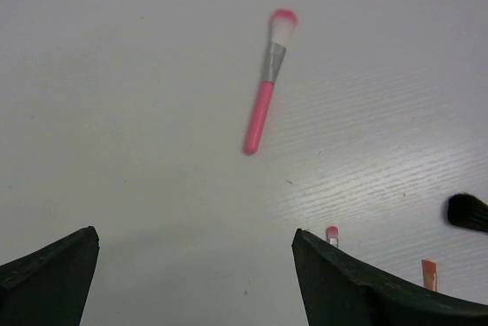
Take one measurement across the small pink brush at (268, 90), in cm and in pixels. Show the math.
Physical span ≈ 12.2 cm
Edge pixels: (256, 150), (286, 9)
Span in the image = √((286 - 256)² + (150 - 9)²) = 144 px
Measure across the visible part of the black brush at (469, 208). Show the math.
Physical span ≈ 2.4 cm
Edge pixels: (465, 227), (472, 196)
Span in the image = √((472 - 465)² + (227 - 196)²) = 32 px
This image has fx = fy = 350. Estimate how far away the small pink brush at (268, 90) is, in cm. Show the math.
Depth = focal length · physical span / span in the image = 350 · 12.2 / 144 = 29.7 cm
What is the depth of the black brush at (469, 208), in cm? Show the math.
Depth = focal length · physical span / span in the image = 350 · 2.4 / 32 = 26.2 cm
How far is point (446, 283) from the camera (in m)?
0.254
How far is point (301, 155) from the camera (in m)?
0.275
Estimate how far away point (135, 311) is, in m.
0.278
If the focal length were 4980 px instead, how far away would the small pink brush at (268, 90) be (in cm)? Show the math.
Depth = focal length · physical span / span in the image = 4980 · 12.2 / 144 = 421.9 cm
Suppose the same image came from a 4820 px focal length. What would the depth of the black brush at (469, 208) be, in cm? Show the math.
Depth = focal length · physical span / span in the image = 4820 · 2.4 / 32 = 361.5 cm
